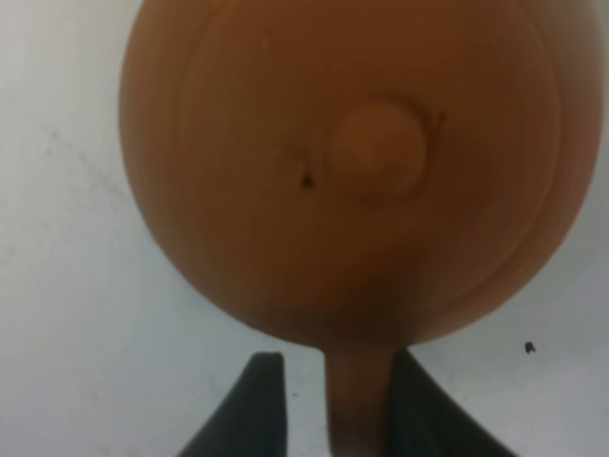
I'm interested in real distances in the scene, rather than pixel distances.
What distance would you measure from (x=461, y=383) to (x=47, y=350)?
124mm

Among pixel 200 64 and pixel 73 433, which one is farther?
pixel 73 433

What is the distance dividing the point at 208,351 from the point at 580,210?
0.365 ft

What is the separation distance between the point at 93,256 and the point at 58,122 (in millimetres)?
39

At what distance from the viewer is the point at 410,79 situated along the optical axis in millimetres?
118

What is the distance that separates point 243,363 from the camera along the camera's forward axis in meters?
0.172

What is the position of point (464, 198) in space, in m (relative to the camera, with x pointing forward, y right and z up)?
(0.126, 0.036, 0.007)

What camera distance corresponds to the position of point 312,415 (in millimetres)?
173

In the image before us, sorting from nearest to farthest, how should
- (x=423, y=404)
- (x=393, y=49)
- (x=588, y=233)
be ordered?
(x=423, y=404) < (x=393, y=49) < (x=588, y=233)

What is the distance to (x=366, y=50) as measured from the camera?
117 mm

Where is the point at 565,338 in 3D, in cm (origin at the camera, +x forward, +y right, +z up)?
(16.4, 7.5, -3.0)

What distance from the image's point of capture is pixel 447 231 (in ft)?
0.418

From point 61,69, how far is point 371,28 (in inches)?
3.42

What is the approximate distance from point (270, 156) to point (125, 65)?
0.179ft

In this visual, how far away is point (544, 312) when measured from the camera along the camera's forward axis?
0.532ft

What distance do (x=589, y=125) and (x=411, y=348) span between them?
7.6cm

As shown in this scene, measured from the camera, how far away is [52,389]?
0.179 m

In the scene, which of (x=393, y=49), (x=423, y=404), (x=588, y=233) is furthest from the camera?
(x=588, y=233)

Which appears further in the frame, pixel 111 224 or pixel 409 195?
pixel 111 224

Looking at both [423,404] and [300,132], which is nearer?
[423,404]

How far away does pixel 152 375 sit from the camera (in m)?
0.175

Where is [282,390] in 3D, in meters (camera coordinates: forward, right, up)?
(0.108, -0.004, -0.030)

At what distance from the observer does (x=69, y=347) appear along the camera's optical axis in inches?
6.88
